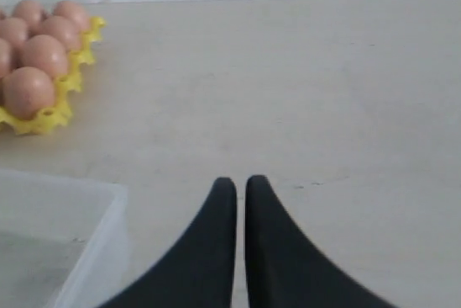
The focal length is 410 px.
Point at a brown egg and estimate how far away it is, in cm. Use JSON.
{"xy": [28, 88], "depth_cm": 38.1}
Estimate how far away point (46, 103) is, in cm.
39.4
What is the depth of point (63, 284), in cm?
28.7
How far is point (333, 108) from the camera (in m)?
0.433
